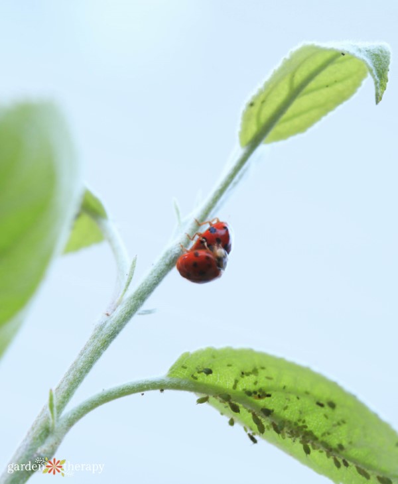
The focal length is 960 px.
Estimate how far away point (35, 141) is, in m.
0.064
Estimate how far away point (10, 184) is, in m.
0.065
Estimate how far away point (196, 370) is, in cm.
9.6
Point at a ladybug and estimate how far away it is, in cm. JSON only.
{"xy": [201, 264], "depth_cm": 11.7}
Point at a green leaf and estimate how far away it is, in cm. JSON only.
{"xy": [311, 87], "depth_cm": 10.4}
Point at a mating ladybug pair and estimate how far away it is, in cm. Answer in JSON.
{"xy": [206, 253], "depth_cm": 11.8}
